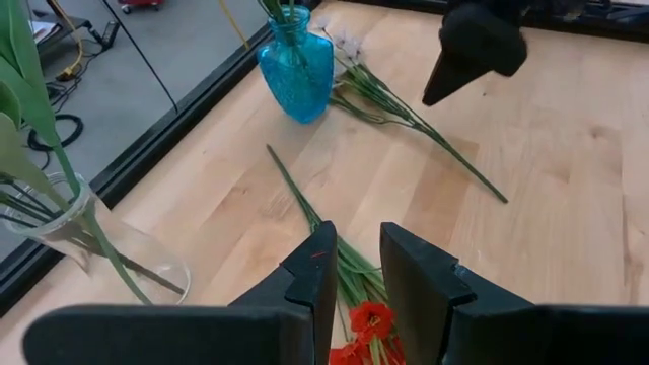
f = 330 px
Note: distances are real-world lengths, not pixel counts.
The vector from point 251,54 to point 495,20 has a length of 386 mm.
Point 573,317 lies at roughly 34 mm from the camera.
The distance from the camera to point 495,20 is 226 mm.
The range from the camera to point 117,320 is 35 mm.
